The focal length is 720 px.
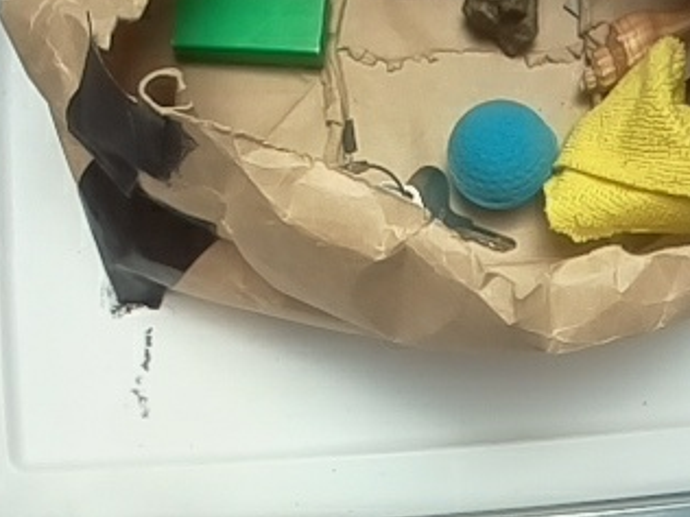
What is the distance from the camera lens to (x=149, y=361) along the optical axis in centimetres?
30.1

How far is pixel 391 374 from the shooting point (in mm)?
291

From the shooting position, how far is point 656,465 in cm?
27.7

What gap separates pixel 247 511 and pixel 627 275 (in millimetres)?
177

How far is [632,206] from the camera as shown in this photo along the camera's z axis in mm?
255

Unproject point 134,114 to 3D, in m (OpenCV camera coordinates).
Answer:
(-0.055, -0.038, 0.194)

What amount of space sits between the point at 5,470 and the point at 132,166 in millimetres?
168

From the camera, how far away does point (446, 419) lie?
286 millimetres

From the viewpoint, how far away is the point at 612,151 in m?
0.259

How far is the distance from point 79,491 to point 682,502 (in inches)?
9.76

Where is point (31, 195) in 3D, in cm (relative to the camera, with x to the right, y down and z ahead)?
(-13.6, -2.8, 31.9)

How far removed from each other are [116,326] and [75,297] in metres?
0.022

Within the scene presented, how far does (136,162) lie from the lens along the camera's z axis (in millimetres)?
202

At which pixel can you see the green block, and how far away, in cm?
[252, 22], 30.6 cm

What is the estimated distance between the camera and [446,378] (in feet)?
0.947
